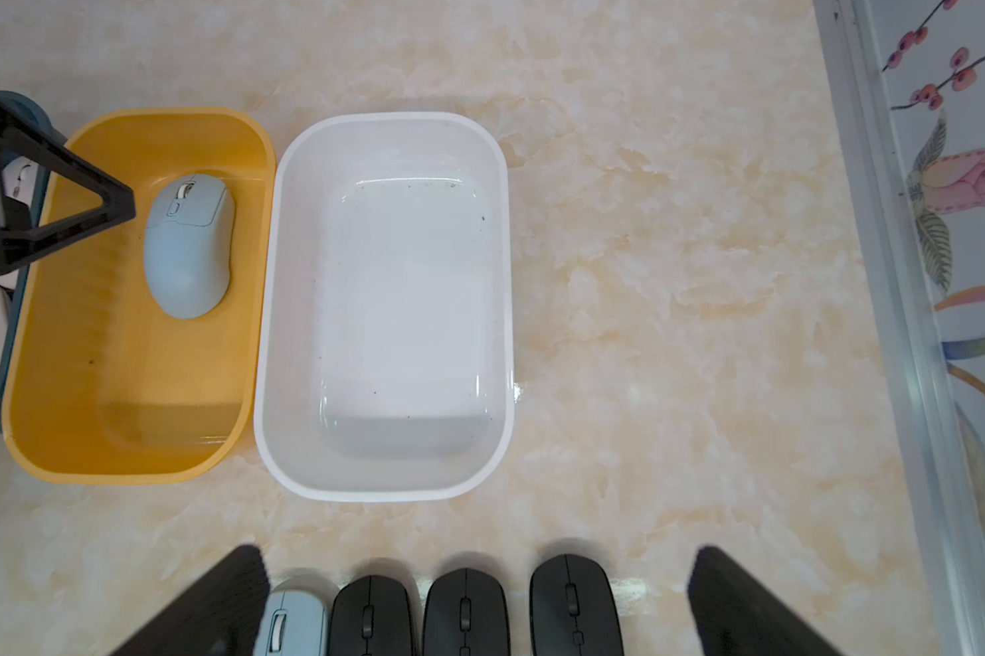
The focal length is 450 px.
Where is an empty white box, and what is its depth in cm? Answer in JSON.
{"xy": [394, 122], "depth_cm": 32.3}
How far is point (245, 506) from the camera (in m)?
0.330
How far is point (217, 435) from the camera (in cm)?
33.9
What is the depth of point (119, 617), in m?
0.316
